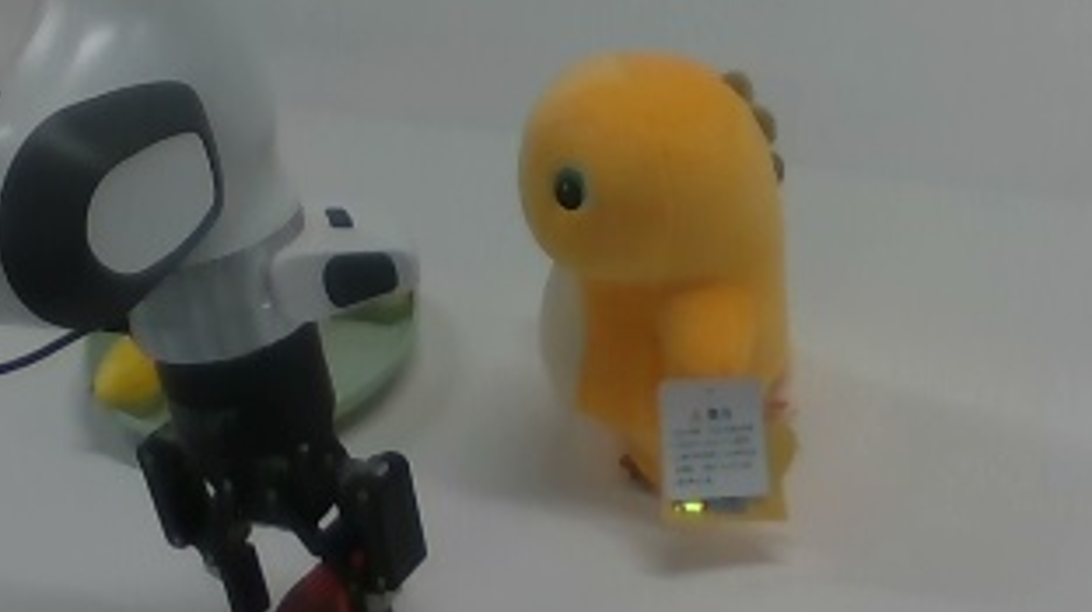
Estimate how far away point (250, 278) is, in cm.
89.3
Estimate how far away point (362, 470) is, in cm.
94.0
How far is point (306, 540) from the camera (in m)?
0.960
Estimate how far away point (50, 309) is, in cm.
80.5
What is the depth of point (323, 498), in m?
0.953
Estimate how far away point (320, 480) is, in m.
0.946
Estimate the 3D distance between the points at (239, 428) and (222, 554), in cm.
11.1
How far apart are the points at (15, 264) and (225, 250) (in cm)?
11.9
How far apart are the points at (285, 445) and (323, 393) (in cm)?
3.1
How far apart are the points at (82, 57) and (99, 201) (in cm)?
6.1
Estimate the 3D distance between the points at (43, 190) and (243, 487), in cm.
23.8
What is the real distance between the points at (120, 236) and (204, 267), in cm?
8.2
